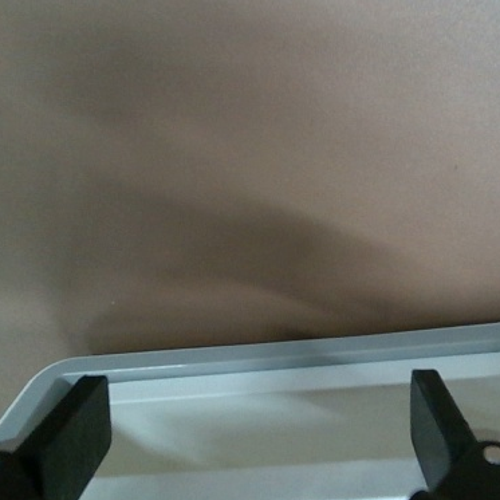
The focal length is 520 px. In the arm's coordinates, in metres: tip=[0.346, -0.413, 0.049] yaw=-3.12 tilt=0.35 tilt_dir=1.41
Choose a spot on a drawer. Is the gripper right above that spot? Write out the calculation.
Drawer: at (373, 350)
Spot straight below the gripper: (279, 282)
Error right in the picture ~ 0.038 m
Error up in the picture ~ -0.021 m
Picture right, in the arm's axes = (cos(yaw), sin(yaw)) = (cos(-3.12), sin(-3.12)) = (-1.000, -0.022)
Picture up, in the arm's axes = (-sin(yaw), cos(yaw)) = (0.022, -1.000)
Move = error right * picture right + error up * picture up = 0.038 * (-1.000, -0.022) + (-0.021) * (0.022, -1.000) = (-0.038, 0.020) m
New position = tip + move = (0.346, -0.413) + (-0.038, 0.020) = (0.308, -0.393) m
Distance to move = sqrt((-0.038)**2 + 0.020**2) = 0.043 m
Lined up (within 0.02 m)? 0.043 >= 0.02, so no
